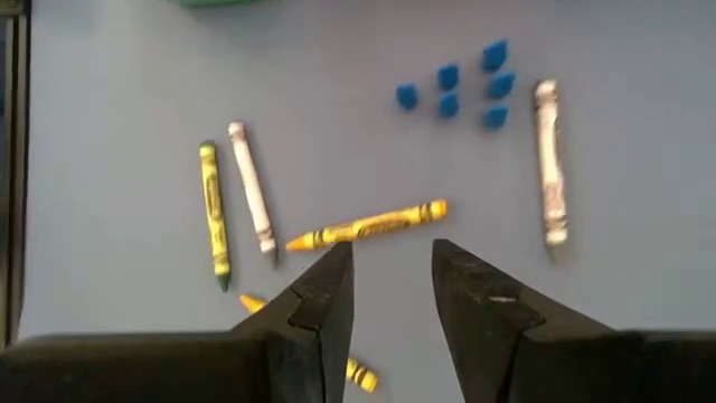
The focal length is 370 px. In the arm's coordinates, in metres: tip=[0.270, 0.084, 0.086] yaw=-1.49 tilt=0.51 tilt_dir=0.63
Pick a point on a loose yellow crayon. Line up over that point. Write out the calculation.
Loose yellow crayon: at (369, 227)
Spot straight below the gripper: (423, 247)
Offset right in the picture ~ -0.028 m
Offset up in the picture ~ 0.010 m
Picture right, in the arm's axes = (cos(yaw), sin(yaw)) = (cos(-1.49), sin(-1.49)) = (0.081, -0.997)
Picture up, in the arm's axes = (-sin(yaw), cos(yaw)) = (0.997, 0.081)
Move = offset right * picture right + offset up * picture up = -0.028 * (0.081, -0.997) + 0.010 * (0.997, 0.081) = (0.008, 0.029) m
Goal = tip + move = (0.270, 0.084) + (0.008, 0.029) = (0.278, 0.113) m
Distance to move = sqrt(0.008**2 + 0.029**2) = 0.030 m
Lined up before moving (within 0.02 m)? 0.030 >= 0.02, so no
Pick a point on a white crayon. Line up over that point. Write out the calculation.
White crayon: at (549, 162)
Spot straight below the gripper: (423, 247)
Offset right in the picture ~ 0.061 m
Offset up in the picture ~ 0.042 m
Picture right, in the arm's axes = (cos(yaw), sin(yaw)) = (cos(-1.49), sin(-1.49)) = (0.081, -0.997)
Picture up, in the arm's axes = (-sin(yaw), cos(yaw)) = (0.997, 0.081)
Move = offset right * picture right + offset up * picture up = 0.061 * (0.081, -0.997) + 0.042 * (0.997, 0.081) = (0.047, -0.057) m
Goal = tip + move = (0.270, 0.084) + (0.047, -0.057) = (0.317, 0.027) m
Distance to move = sqrt(0.047**2 + (-0.057)**2) = 0.074 m
Lined up before moving (within 0.02 m)? 0.074 >= 0.02, so no
